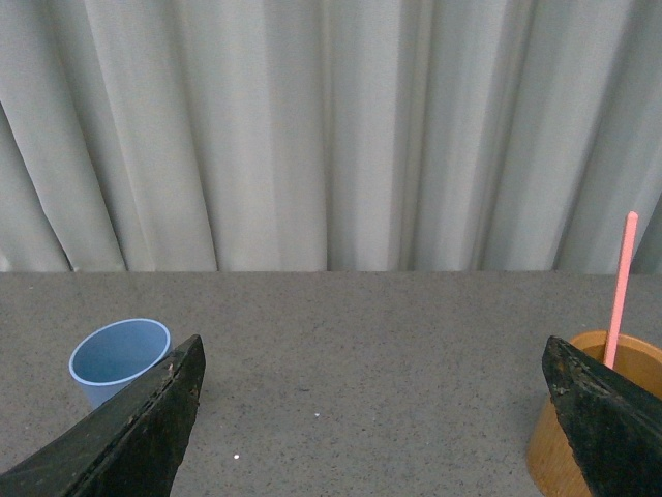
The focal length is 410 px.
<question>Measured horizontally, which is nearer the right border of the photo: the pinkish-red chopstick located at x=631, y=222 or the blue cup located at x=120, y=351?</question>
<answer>the pinkish-red chopstick</answer>
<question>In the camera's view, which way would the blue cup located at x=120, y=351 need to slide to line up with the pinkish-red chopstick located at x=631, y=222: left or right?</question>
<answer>right</answer>
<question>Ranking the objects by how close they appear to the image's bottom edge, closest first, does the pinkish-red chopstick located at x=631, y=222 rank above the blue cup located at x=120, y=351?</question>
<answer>no</answer>
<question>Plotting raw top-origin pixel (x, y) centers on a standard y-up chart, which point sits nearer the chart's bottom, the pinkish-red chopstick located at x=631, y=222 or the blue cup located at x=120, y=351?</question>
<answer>the pinkish-red chopstick</answer>
